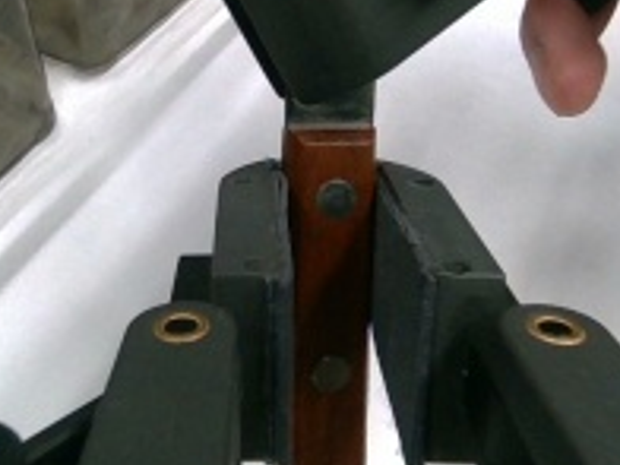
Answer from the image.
The range offset of pixel x=71, y=156 beyond pixel x=308, y=371 is 5.3 inches.
The camera is separated from pixel x=359, y=159 by 3.5 inches.
Measured from the camera, pixel x=162, y=245 is 8.3 inches away.
The camera is separated from pixel x=602, y=99 by 10.6 inches.
When pixel x=536, y=131 and pixel x=159, y=302 are compared by distance to the camera, the closer is pixel x=159, y=302.
The straight-line distance between pixel x=71, y=156 and pixel x=536, y=131 is 6.6 inches.
Pixel x=359, y=159 lies at a distance from pixel x=159, y=302 of about 4.9 inches.
